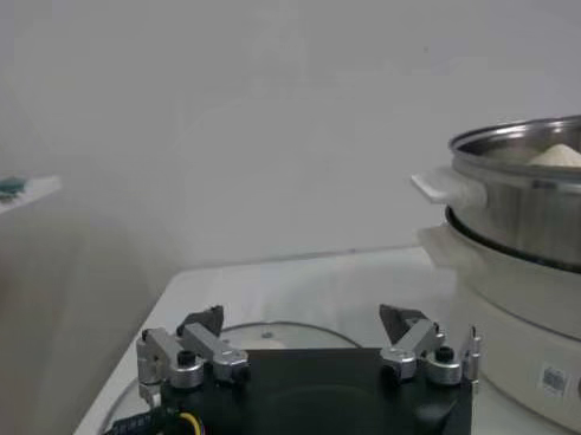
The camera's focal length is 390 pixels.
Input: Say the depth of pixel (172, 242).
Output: 70 cm
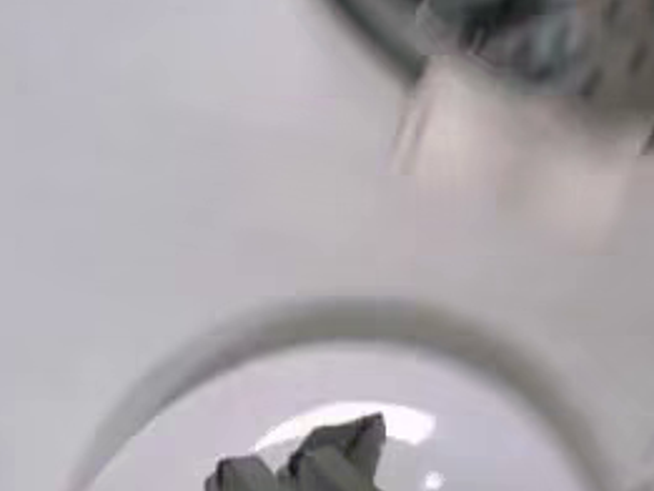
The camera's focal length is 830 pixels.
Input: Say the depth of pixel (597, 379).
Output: 49 cm
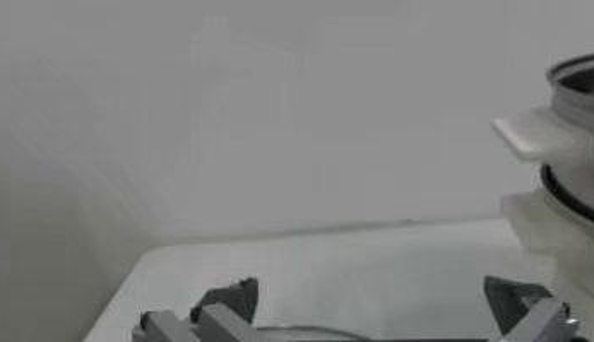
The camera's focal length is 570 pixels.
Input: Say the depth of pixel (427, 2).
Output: 61 cm
